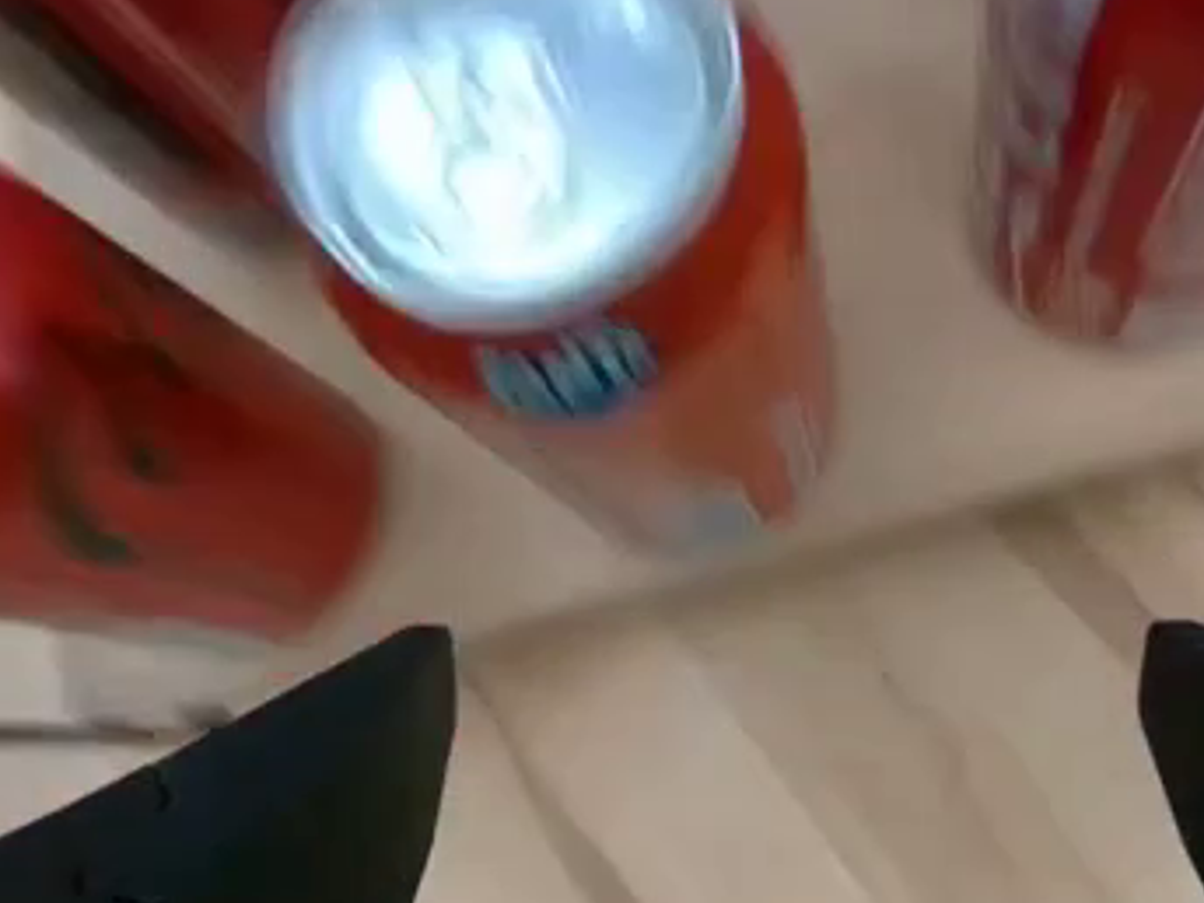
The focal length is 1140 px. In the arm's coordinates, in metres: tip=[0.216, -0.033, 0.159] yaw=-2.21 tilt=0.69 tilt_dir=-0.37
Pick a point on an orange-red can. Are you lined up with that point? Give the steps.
Orange-red can: pixel (558, 201)
Spot straight below the gripper: (903, 755)
Offset right in the image ≈ -0.027 m
Offset up in the image ≈ 0.053 m
Image right, in the arm's axes = (cos(yaw), sin(yaw)) = (cos(-2.21), sin(-2.21)) = (-0.597, -0.803)
Image up, in the arm's axes = (-sin(yaw), cos(yaw)) = (0.803, -0.597)
Move = offset right * image right + offset up * image up = -0.027 * (-0.597, -0.803) + 0.053 * (0.803, -0.597) = (0.059, -0.010) m
Goal = tip + move = (0.216, -0.033) + (0.059, -0.010) = (0.275, -0.043) m
Distance to move = sqrt(0.059^2 + (-0.010)^2) = 0.060 m
Lined up (within 0.02 m)? 0.060 >= 0.02, so no
